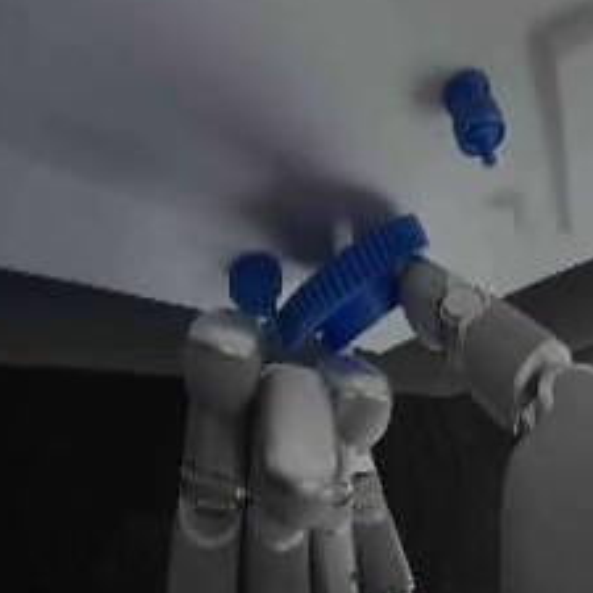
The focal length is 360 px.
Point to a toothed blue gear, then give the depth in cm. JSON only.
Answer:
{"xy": [346, 280], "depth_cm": 11.6}

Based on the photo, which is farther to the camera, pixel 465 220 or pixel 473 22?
pixel 465 220

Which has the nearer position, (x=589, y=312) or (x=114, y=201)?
(x=114, y=201)

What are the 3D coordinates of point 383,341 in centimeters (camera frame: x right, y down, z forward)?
(6.6, 2.7, 26.9)

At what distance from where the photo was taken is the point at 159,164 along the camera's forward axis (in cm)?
10.4

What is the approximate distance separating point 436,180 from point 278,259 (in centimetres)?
6.9

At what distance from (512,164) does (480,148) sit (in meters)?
0.044

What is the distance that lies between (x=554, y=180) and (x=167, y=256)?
0.507 ft

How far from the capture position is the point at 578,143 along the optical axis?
91 mm

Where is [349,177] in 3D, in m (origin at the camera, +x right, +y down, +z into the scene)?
(0.016, -0.032, 0.119)

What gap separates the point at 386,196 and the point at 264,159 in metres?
0.046

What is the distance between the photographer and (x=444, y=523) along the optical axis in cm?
100.6

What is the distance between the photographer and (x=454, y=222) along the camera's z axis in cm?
14.3

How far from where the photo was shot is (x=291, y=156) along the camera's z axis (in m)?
0.109

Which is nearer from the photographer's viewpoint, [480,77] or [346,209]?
[480,77]

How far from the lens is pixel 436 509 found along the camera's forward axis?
999mm

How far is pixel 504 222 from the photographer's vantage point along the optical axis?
14.5cm

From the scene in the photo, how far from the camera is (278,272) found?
0.151 m
